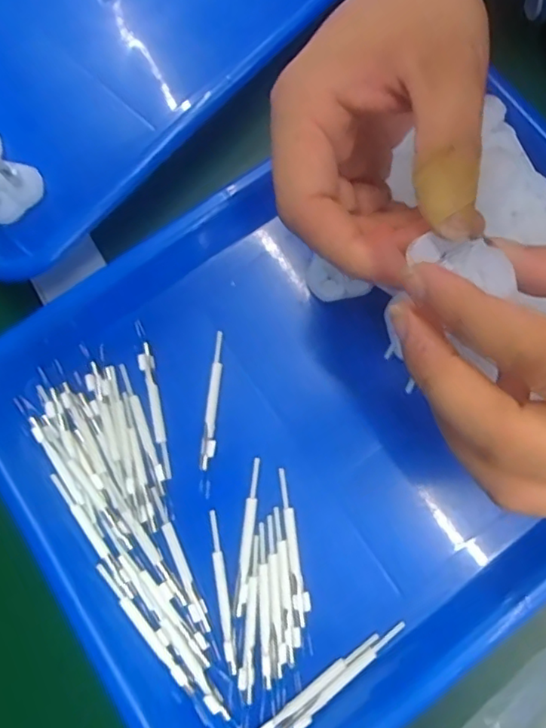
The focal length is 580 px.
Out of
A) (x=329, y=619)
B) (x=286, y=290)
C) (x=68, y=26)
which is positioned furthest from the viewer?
(x=68, y=26)

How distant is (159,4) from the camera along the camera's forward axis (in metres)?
0.36

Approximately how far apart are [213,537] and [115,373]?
0.319 feet

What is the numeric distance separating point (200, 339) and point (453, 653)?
190 mm

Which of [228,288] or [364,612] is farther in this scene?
[228,288]

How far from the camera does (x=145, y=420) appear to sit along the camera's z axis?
1.013 ft

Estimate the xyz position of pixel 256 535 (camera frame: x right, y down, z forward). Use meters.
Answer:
(-0.006, 0.082, 0.294)

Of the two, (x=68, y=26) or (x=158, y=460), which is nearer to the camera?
(x=158, y=460)

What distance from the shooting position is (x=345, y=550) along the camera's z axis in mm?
288

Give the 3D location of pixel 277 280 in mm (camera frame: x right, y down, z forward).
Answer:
(3, -47, 318)

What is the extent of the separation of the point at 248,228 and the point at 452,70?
160 millimetres

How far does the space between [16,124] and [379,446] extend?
11.19 inches

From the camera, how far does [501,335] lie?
0.506 feet

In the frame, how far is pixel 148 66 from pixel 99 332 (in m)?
0.17

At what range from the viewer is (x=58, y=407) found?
0.31m

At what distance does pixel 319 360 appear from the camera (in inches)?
12.05

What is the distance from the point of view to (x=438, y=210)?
0.590 feet

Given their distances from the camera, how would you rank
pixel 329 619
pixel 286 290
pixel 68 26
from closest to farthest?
pixel 329 619 < pixel 286 290 < pixel 68 26

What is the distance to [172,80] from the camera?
346mm

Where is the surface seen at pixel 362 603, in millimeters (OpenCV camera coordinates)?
(44, 112, 282)

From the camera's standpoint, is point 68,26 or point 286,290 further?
point 68,26

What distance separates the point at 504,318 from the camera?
0.510 feet

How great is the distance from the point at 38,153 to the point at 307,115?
0.22 meters
